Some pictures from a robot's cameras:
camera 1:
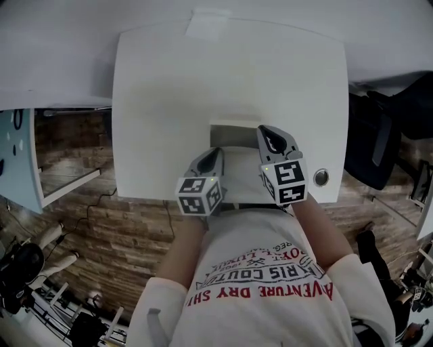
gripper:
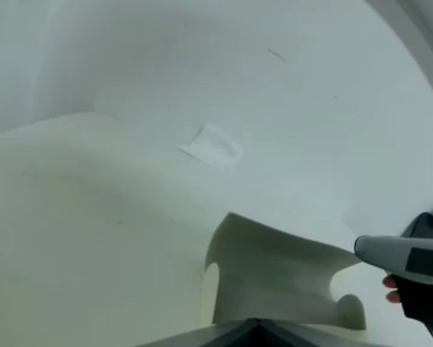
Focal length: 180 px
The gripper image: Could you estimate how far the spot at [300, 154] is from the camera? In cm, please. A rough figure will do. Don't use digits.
Forty-six centimetres

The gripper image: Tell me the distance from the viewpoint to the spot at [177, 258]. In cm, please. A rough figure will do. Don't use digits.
Fifteen centimetres

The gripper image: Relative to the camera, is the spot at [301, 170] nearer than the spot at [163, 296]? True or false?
False

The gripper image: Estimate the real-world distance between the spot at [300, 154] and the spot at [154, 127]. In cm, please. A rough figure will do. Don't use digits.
Thirty-seven centimetres

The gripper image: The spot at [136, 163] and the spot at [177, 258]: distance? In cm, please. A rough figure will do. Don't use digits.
Eighteen centimetres

